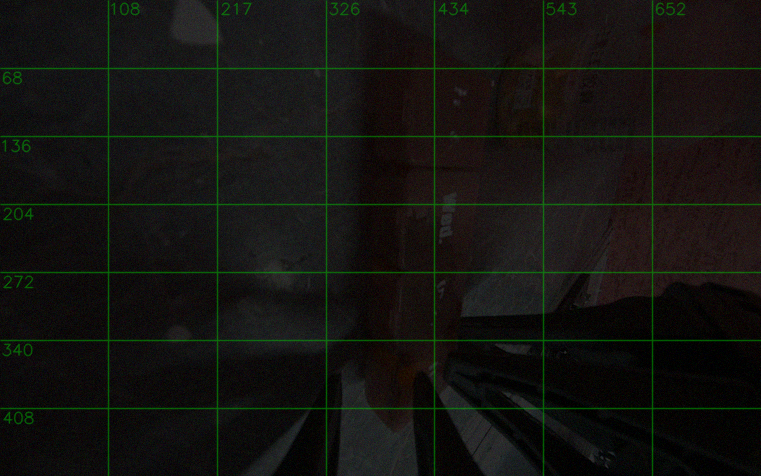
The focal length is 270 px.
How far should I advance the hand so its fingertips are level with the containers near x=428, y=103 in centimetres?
2.0 cm

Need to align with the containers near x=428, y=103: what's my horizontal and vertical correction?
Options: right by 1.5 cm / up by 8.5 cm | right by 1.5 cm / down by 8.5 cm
right by 1.5 cm / up by 8.5 cm

